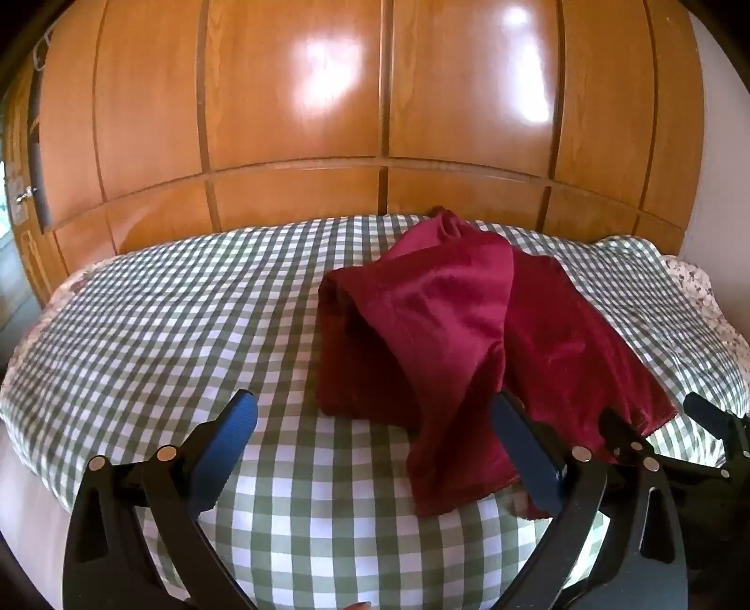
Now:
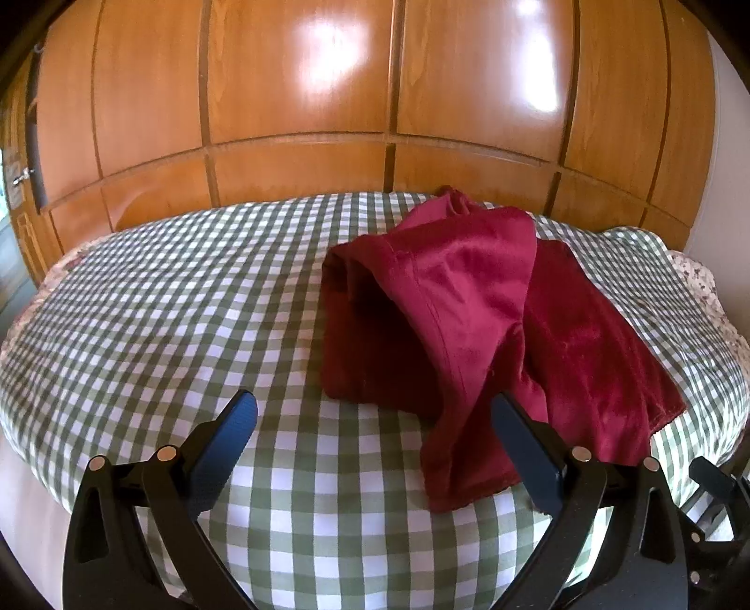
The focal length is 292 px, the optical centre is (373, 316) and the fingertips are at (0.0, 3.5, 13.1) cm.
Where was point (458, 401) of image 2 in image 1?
[437, 416]
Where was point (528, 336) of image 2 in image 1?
[510, 352]
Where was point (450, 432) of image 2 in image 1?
[431, 444]
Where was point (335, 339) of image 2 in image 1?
[330, 360]
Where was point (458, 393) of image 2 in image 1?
[437, 410]
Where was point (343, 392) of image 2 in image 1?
[337, 409]
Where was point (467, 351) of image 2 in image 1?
[446, 371]
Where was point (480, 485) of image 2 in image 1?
[462, 492]
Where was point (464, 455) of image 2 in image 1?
[446, 465]
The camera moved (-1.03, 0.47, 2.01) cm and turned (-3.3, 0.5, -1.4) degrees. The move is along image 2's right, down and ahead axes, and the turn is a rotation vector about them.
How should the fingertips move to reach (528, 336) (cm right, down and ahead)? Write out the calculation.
Same point in image 1: (510, 352)
Lens distortion: too large to triangulate
Depth by eye ≈ 19.6 cm
Right of the camera ≈ 11.6 cm
Down from the camera ≈ 1.5 cm
From the fingertips = (right, down, depth) − fingertips = (11.6, 1.5, 19.6) − (0.0, 3.5, 13.1) = (11.6, -2.0, 6.5) cm
Between the fingers? no
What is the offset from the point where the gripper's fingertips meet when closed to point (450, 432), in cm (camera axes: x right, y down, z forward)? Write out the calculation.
Same point in image 1: (431, 444)
Lens distortion: small
Corrected for the turn = (431, 444) rotated by (3.3, -0.5, 1.4) degrees = (424, 426)
Parallax in x = 424 − 450 = -26 px
Pixels from centre = 424 − 373 = 51 px
Depth = (focal length × move right − pixels from centre × move ahead) / parallax = (292 × (-1.03) − 51 × 2.01) / (-26) = (-300.76 − 102.51) / (-26) = -403.27 / (-26) = 15.5 cm
Right of the camera ≈ 4.4 cm
Down from the camera ≈ 6.7 cm
From the fingertips = (right, down, depth) − fingertips = (4.4, 6.7, 15.5) − (0.0, 3.5, 13.1) = (4.4, 3.2, 2.4) cm
Between the fingers? no
